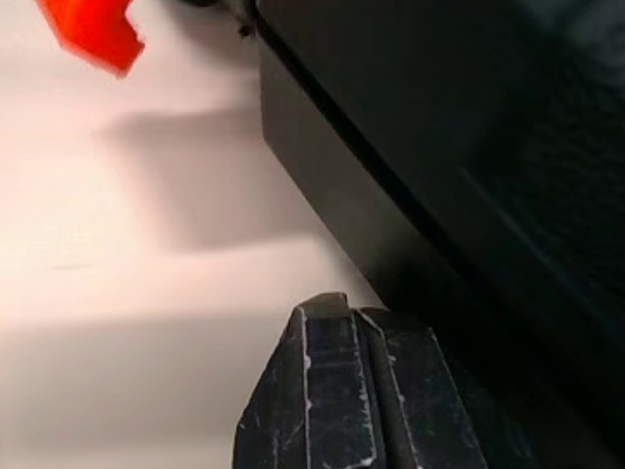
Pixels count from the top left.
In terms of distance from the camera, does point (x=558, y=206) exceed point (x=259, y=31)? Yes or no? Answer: no
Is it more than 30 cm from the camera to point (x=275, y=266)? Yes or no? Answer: no
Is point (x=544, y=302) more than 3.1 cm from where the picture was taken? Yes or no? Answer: yes
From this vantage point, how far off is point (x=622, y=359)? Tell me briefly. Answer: 6.8 cm or so.
